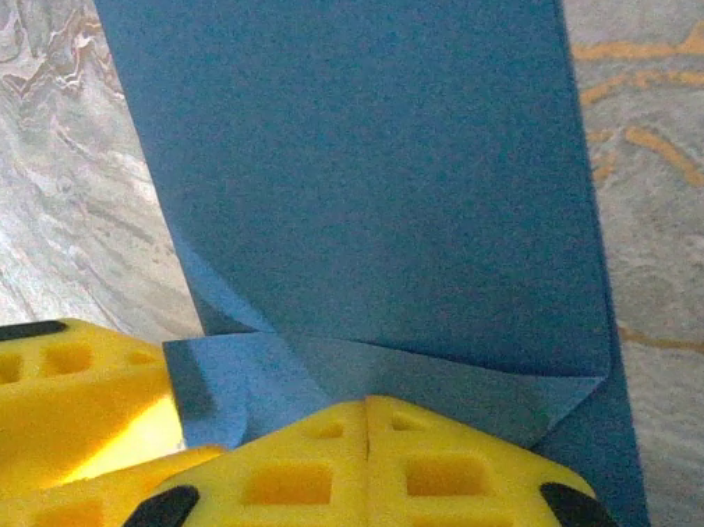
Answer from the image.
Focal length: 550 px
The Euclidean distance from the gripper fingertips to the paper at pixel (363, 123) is 0.05 meters.
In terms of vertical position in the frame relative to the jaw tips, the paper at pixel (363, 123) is further up.
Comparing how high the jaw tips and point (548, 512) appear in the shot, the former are higher.
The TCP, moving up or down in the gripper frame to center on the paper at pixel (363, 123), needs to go 0.05 meters up.
